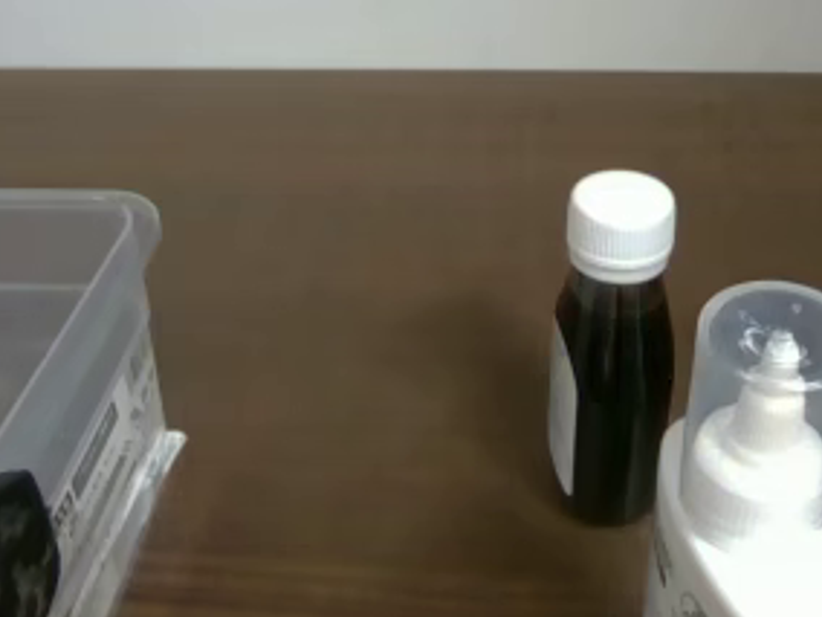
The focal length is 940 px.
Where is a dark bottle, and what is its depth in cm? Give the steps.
Location: (609, 351)
Endpoints: (551, 345), (672, 350)
Apparent span = √((672 − 551)² + (350 − 345)²) = 121 px
Real span ≈ 3.6 cm
Distance from the camera = focal length × real span ÷ apparent span = 940 × 3.6 ÷ 121 = 28.0 cm
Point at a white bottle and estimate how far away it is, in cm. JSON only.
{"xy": [751, 603], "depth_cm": 17.0}
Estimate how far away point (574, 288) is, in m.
0.272
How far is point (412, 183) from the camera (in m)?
0.497
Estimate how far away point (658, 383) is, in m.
0.279
